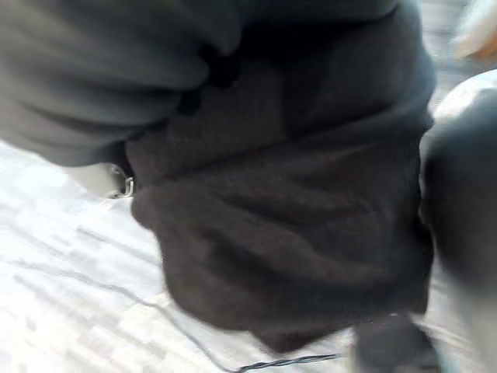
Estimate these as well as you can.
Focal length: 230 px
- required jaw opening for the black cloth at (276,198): 10.1 cm
